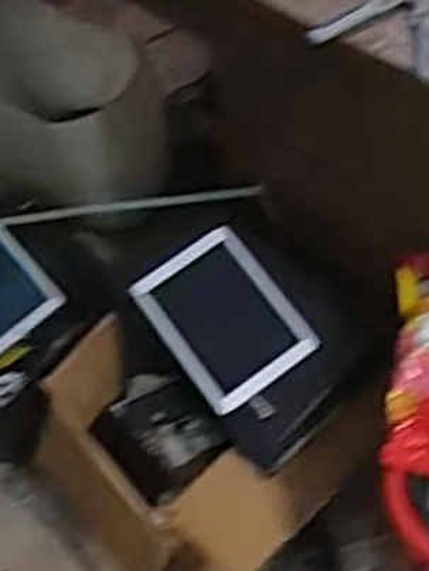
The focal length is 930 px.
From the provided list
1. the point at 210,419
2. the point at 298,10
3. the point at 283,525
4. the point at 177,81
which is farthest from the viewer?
the point at 177,81

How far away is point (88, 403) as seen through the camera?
142.4 centimetres

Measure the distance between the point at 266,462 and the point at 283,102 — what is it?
525 millimetres

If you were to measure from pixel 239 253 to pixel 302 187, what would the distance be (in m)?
0.153

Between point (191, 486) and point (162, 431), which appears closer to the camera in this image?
point (191, 486)

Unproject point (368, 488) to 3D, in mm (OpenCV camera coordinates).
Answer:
(237, 310, 1457)

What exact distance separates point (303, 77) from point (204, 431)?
1.826ft

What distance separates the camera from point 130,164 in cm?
154.5

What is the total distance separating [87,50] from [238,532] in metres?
0.787

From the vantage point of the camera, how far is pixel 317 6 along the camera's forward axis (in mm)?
1004

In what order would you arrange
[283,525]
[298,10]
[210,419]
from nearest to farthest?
[298,10] < [283,525] < [210,419]

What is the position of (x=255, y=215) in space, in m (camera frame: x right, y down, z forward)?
(0.066, -0.114, 1.495)

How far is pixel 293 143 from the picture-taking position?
1401 mm

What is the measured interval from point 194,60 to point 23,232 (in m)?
0.449

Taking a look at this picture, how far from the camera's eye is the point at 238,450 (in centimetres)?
132.9

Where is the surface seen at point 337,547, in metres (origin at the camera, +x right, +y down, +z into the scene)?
(0.184, 0.389, 1.425)

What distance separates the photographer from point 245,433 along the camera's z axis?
133.1 cm

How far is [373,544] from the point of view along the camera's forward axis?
1.407 m

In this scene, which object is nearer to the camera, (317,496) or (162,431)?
(317,496)

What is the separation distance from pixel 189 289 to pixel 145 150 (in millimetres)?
293

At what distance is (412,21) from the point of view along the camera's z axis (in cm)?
96.7

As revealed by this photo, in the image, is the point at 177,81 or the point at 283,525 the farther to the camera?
the point at 177,81

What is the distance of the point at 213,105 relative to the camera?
155.1 centimetres
